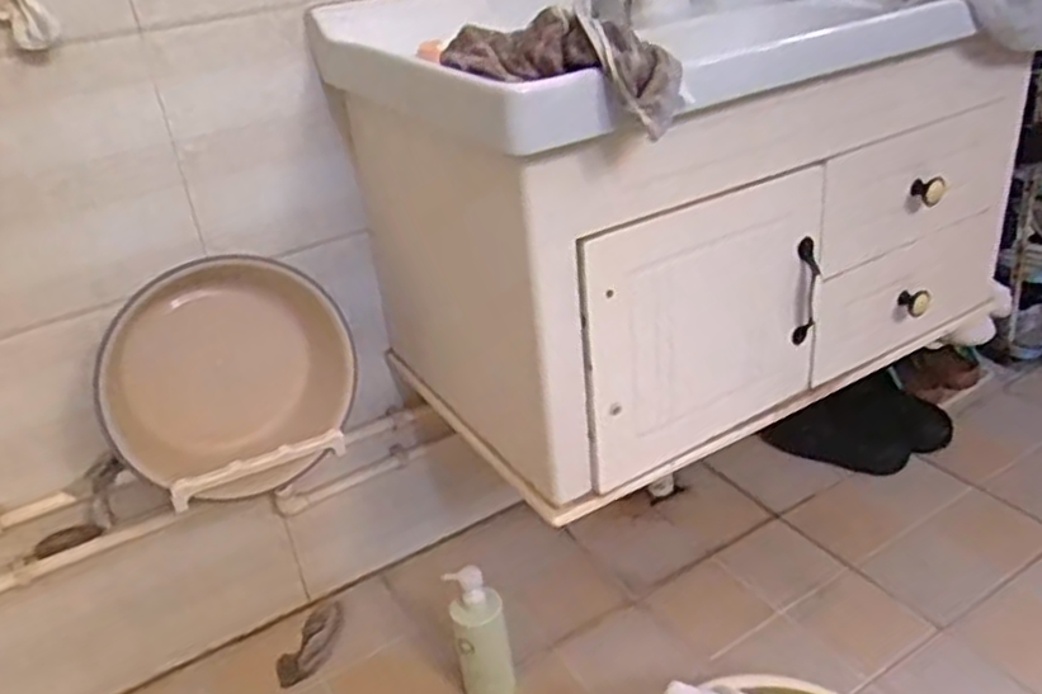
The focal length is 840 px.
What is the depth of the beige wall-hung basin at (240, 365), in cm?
100.8
